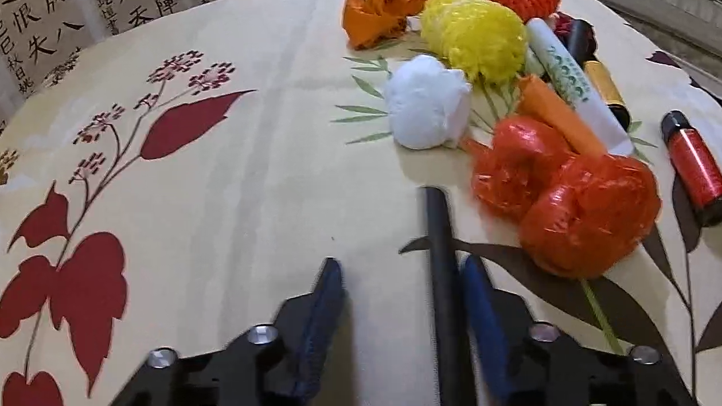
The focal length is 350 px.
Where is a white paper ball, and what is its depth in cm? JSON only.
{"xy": [429, 110], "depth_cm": 15.2}
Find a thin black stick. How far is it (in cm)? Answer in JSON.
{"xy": [449, 311], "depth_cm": 11.0}
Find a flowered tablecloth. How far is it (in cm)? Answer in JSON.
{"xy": [225, 196], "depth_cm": 15.2}
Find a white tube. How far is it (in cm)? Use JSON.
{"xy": [569, 76], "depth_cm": 16.4}
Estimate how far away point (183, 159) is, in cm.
17.2
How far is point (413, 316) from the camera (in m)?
0.115
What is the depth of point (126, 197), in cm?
15.3
